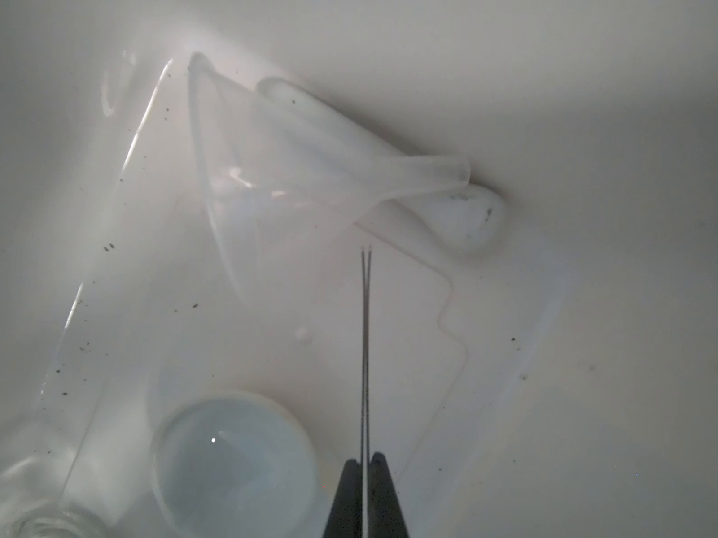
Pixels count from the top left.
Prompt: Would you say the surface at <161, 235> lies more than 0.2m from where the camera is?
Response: No.

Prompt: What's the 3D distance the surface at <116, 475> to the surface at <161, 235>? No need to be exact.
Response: 0.11m.

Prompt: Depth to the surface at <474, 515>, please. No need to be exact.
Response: 0.14m.

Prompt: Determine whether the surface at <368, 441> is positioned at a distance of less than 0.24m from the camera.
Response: Yes.

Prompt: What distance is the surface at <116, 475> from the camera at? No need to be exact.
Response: 0.13m.

